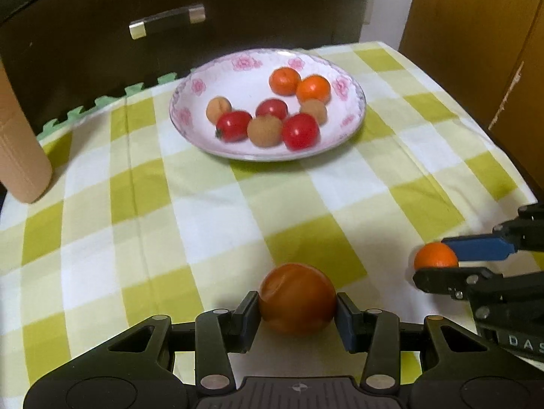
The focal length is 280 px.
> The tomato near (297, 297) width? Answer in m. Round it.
About 0.04 metres across.
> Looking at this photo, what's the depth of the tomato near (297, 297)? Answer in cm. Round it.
It's roughly 13 centimetres from the lens.
